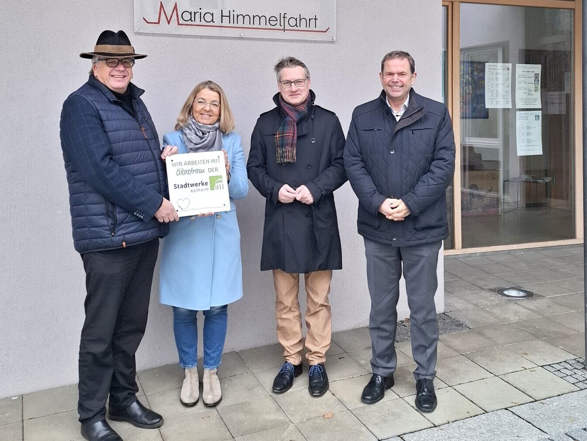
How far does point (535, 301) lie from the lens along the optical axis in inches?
221

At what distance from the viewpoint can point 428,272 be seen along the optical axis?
3678mm

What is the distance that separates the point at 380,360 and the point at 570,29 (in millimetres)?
5798

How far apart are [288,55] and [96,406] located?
2.65 m

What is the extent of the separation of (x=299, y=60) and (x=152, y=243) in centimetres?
149

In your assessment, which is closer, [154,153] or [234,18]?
[154,153]

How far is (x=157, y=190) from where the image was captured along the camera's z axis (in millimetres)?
3351

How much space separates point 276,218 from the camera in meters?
3.85

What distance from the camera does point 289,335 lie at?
13.2ft

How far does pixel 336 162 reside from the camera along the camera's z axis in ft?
12.7

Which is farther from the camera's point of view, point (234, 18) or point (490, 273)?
point (490, 273)

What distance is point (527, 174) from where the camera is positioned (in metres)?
7.87

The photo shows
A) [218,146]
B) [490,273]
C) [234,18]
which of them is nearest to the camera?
[218,146]

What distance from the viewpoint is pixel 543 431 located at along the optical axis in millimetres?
3344

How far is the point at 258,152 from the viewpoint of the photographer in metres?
3.87

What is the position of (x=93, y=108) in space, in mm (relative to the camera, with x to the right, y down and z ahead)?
(-980, -550, 3088)

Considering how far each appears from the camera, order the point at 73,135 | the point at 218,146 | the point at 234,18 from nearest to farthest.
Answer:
the point at 73,135 < the point at 218,146 < the point at 234,18

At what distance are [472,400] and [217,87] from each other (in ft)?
7.62

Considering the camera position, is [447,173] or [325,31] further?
[325,31]

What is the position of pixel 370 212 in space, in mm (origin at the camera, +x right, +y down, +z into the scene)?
(442, -48, 3648)

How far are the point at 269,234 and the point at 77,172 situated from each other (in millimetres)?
1240

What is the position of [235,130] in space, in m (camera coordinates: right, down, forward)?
(-0.41, -0.63, 4.46)

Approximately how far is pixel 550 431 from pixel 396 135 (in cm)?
177
